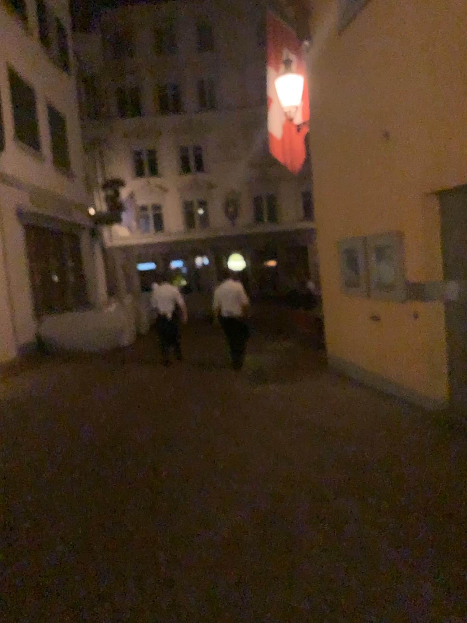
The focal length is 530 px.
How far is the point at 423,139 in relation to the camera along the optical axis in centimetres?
460

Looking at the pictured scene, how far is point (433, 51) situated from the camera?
4348 millimetres

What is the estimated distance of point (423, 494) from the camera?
3.37 m

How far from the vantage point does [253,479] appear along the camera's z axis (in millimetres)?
3869

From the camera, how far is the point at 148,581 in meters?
2.66

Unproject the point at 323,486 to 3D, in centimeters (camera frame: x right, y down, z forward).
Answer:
(63, 125, 364)

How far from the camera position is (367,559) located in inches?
106

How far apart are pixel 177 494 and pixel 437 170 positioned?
132 inches

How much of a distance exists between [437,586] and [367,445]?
195cm

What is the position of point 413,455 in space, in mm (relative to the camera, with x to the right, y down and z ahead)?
(1388, 1152, 4047)

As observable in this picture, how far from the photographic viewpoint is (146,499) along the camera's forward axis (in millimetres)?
3648

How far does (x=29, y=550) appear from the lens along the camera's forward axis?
3.10m

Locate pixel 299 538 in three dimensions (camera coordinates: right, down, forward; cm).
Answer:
(38, 131, 297)

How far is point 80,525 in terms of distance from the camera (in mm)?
3330
